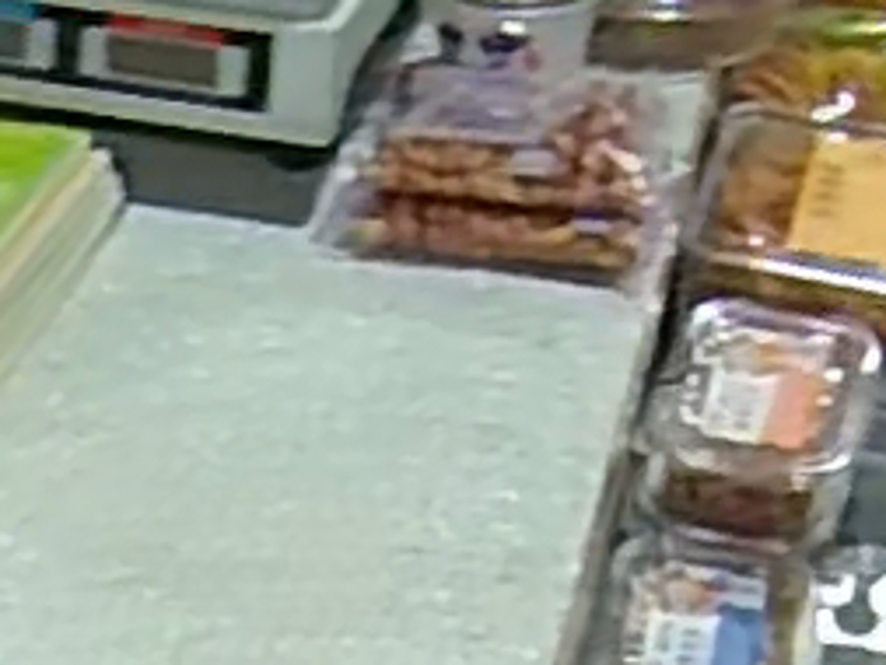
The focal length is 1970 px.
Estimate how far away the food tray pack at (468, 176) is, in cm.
90.6
